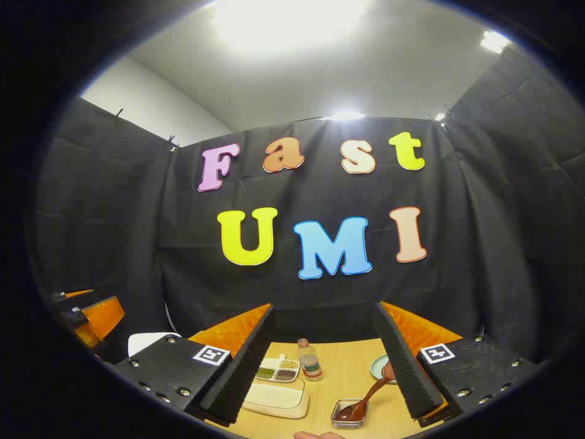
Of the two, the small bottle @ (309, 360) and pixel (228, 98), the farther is pixel (228, 98).
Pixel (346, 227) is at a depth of 0.882m.
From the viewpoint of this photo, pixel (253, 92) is 1.839m away.
